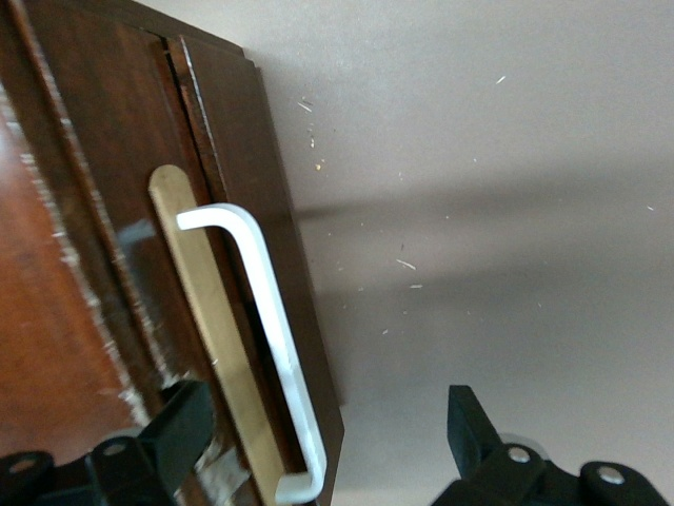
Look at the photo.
(1) Could you estimate how far the surface at (x=387, y=283) is from the camera? I need it in m. Format: JSON
Solution: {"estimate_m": 0.341}
(2) Given the surface at (x=522, y=38) and the surface at (x=189, y=241), return the one farther from the camera. Format: JSON
Solution: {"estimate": "surface at (x=522, y=38)"}
(3) How far is the surface at (x=567, y=330) to the surface at (x=158, y=220)? I need it in m. Format: JSON
Solution: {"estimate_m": 0.318}
(4) how far away is the surface at (x=158, y=220) from the camera in this shot
I need it in m. Format: JSON
Solution: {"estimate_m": 0.162}
(5) Work out how far the surface at (x=387, y=283) is from the surface at (x=6, y=194). I need it in m. Format: JSON
Solution: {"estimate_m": 0.262}
(6) Range to the surface at (x=6, y=194)? I need it in m. Format: JSON
Solution: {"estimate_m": 0.124}
(7) what is distance of the surface at (x=628, y=404) to the camera
I need it in m. Format: JSON
Solution: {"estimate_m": 0.345}
